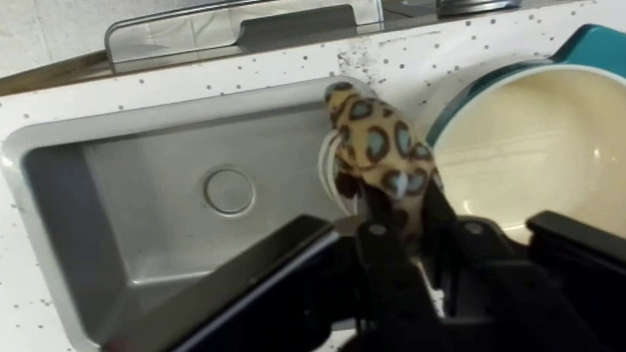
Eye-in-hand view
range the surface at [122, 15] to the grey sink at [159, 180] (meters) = 0.543
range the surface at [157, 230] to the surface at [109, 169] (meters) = 0.064
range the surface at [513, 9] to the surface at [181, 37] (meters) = 0.271
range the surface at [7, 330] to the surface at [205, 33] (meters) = 0.278
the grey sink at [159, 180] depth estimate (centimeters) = 40.5
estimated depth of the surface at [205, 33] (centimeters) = 42.3
